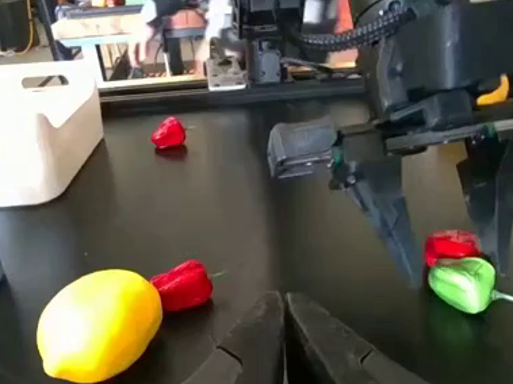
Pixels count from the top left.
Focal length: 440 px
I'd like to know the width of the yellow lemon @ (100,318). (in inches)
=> roughly 2.4 in
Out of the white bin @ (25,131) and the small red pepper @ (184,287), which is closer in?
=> the small red pepper
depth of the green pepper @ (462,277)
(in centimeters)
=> roughly 24.2 cm
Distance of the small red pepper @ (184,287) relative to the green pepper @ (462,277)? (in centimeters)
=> roughly 15.6 cm
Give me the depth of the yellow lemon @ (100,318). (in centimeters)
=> roughly 20.1 cm
